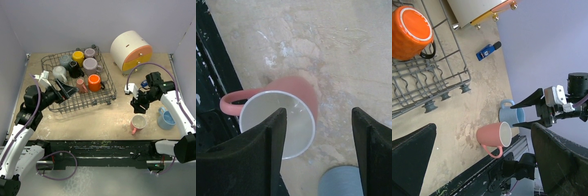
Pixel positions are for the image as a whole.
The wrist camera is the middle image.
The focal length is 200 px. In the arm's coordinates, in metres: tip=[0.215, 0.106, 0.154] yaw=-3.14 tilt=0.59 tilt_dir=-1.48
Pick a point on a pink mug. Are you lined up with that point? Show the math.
Pink mug: pixel (300, 110)
Spot straight below the gripper: (325, 70)
Offset right in the picture ≈ -0.039 m
Offset up in the picture ≈ -0.059 m
Picture right, in the arm's axes = (cos(yaw), sin(yaw)) = (cos(-3.14), sin(-3.14)) = (-1.000, -0.002)
Picture up, in the arm's axes = (-sin(yaw), cos(yaw)) = (0.002, -1.000)
Move = offset right · picture right + offset up · picture up = -0.039 · (-1.000, -0.002) + (-0.059) · (0.002, -1.000) = (0.039, 0.059) m
New position = tip + move = (0.215, 0.106) + (0.039, 0.059) = (0.254, 0.165) m
Distance to move = √(0.039² + 0.059²) = 0.071 m
Lined up (within 0.02 m)? 0.071 ≥ 0.02, so no
